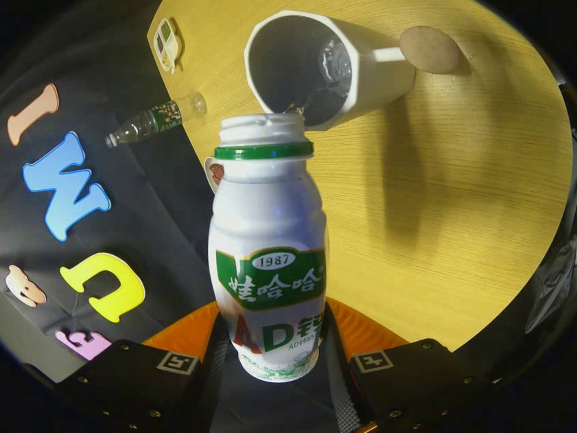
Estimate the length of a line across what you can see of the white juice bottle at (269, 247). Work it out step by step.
Actual size: about 5.0 cm
Endpoints: (208, 248), (325, 247)
Size in pixels = sqrt((325 - 208)^2 + (248 - 247)^2) = 117 px
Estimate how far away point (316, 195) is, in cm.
9.1
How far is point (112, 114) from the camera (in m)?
0.539
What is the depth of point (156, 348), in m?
0.066
